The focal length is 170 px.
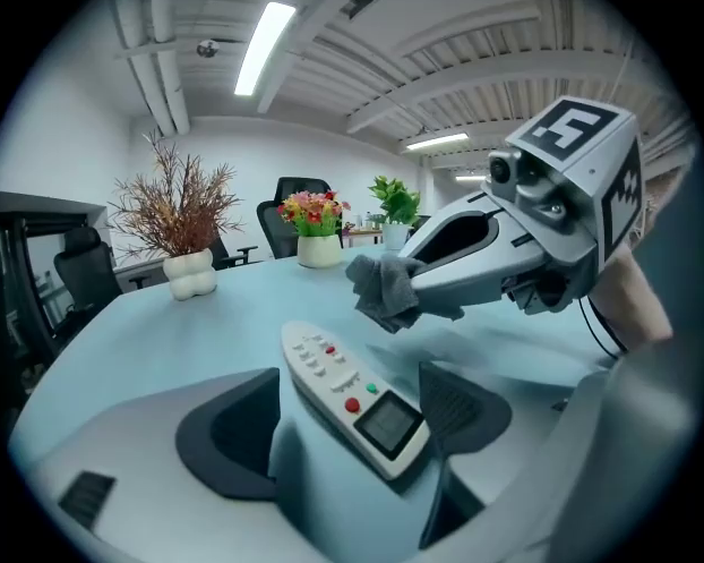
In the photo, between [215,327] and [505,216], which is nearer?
[505,216]

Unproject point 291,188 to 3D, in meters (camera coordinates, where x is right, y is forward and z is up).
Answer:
(-0.337, 0.862, 0.520)

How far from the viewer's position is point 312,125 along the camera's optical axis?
94.91 inches

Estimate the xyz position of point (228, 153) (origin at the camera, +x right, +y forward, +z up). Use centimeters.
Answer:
(-187.2, 189.8, 194.7)

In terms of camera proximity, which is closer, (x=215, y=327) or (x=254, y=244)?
(x=215, y=327)

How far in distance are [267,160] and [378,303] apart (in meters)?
3.201

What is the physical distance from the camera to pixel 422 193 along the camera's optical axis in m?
4.450

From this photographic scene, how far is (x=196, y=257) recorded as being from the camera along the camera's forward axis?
249mm

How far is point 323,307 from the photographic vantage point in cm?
24.0

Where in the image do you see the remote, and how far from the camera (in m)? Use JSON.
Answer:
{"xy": [353, 386], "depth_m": 0.092}

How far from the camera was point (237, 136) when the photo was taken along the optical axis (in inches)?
73.68

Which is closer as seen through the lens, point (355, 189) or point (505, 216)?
point (505, 216)

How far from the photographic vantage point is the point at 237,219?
2.269 m

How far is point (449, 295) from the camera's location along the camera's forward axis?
0.343 feet

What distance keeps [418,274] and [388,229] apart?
56.7cm

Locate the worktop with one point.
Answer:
[148,334]

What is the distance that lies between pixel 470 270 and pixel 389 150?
4666 millimetres

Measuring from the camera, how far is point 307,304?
248mm

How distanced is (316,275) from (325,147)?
11.144 ft
